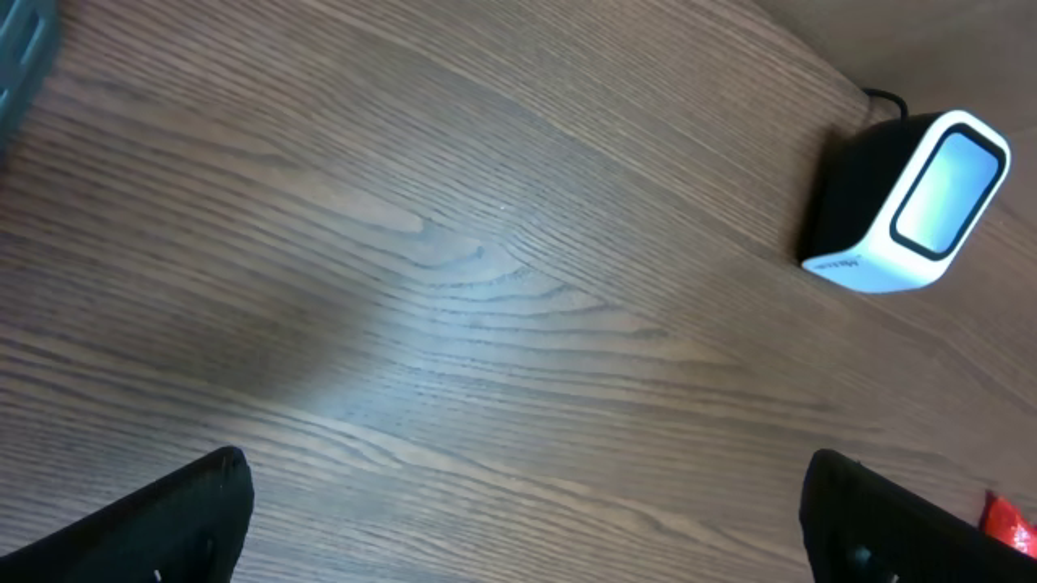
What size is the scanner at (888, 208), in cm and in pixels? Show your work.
Real span ≈ 13.6 cm
Endpoints: (841, 284), (949, 111)
Span in pixels = √((949 − 841)² + (284 − 111)²) = 204 px
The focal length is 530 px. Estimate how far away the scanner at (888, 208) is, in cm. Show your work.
Distance from the camera = focal length × real span / span in pixels = 530 × 13.6 / 204 = 35.3 cm
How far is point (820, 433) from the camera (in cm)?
43.3
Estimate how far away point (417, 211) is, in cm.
30.2
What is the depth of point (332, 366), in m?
0.288
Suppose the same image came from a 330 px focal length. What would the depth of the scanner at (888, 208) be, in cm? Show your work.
Distance from the camera = focal length × real span / span in pixels = 330 × 13.6 / 204 = 22.0 cm
